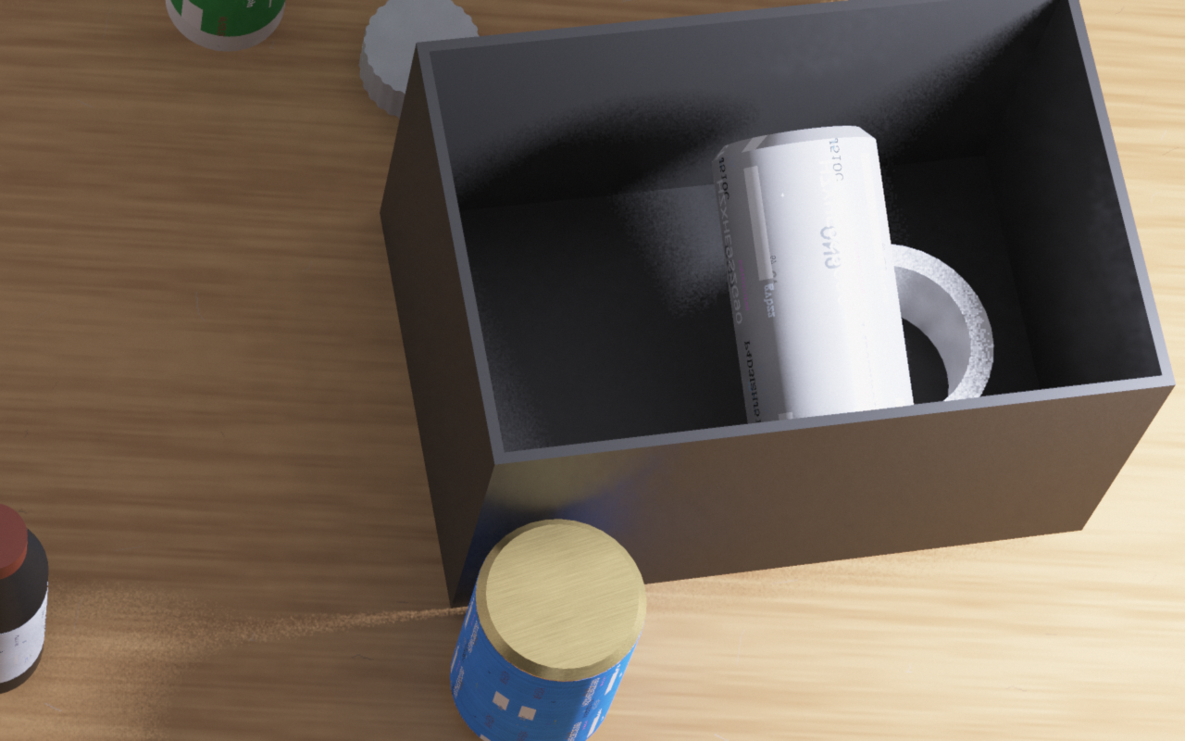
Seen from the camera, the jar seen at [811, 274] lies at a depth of 1.93 m.
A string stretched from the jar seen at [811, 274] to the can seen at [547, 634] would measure 0.20 m.
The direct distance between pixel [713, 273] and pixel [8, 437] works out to 0.34 m.
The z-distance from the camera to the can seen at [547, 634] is 1.87 m.
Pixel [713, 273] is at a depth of 2.07 m.
